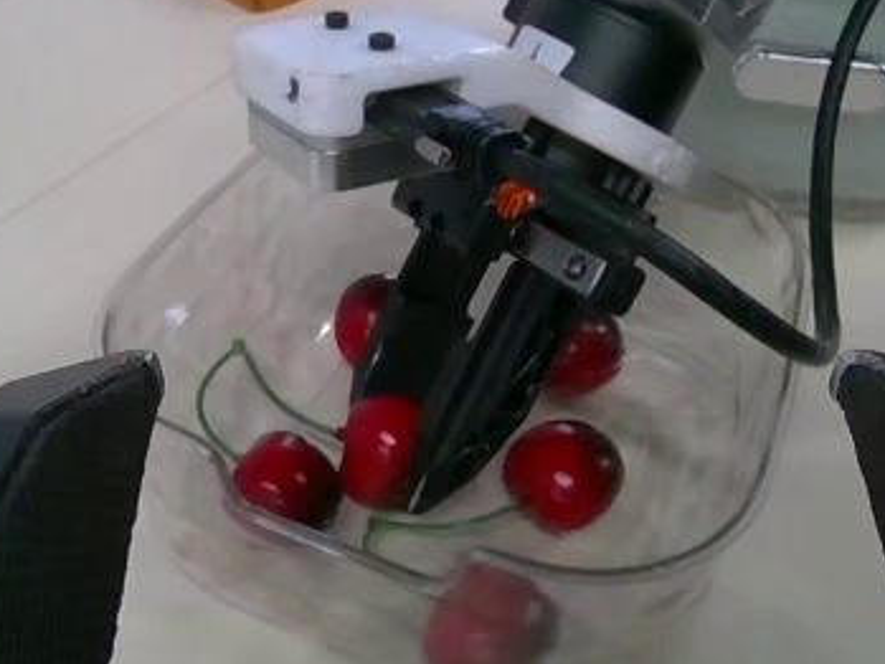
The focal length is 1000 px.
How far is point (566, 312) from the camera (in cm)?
24.9
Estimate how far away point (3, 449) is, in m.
0.071
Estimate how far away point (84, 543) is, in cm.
7.9
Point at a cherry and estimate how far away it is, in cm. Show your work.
Location: (564, 467)
Edges: (524, 433), (605, 514)
Size in the image = sqrt((605 - 524)^2 + (514 - 433)^2) = 115 px
Physical size: about 3.0 cm
Depth = focal length * physical size / size in the image = 1000 * 3.0 / 115 = 26.1 cm
